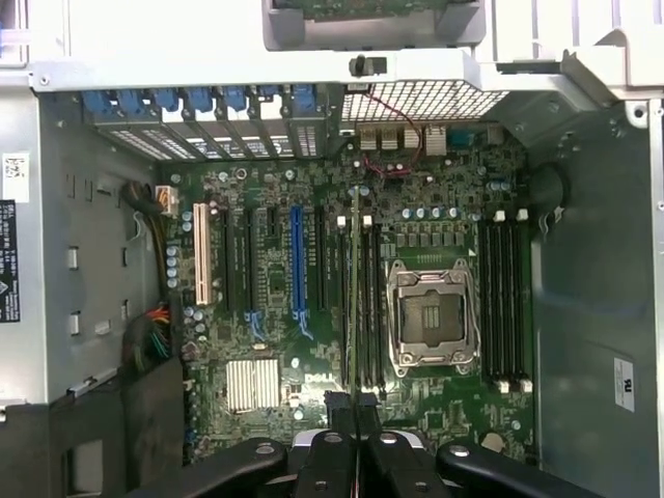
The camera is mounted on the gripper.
* **3D distance between the spot at pixel <395, 370> and the spot at pixel <358, 134>:** 8.2 in
* **the spot at pixel <358, 134> range from camera:** 13.8 in
* **distance between the spot at pixel <241, 317> and the spot at pixel <248, 220>:** 3.4 in
* **3D dist the spot at pixel <372, 130> to the spot at pixel <445, 155>:** 2.7 in
* **the spot at pixel <445, 155> camera range:** 14.2 in
